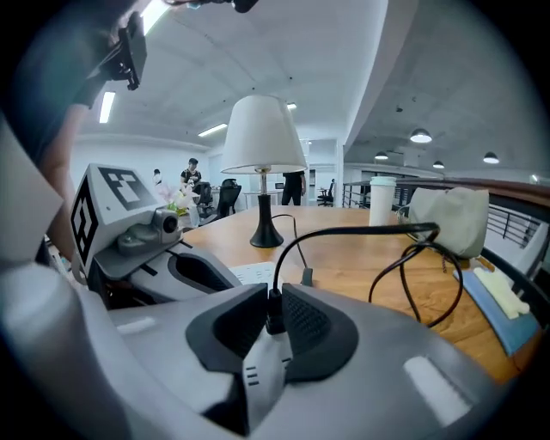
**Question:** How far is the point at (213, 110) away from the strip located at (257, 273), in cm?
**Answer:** 498.8 cm

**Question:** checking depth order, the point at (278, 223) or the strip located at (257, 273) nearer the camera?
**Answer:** The strip located at (257, 273)

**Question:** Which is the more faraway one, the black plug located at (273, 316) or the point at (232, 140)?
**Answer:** The point at (232, 140)

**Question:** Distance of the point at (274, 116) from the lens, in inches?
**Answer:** 8.6 in

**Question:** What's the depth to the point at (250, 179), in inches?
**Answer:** 175.2 in

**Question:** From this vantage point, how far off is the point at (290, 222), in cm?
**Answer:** 54.1 cm

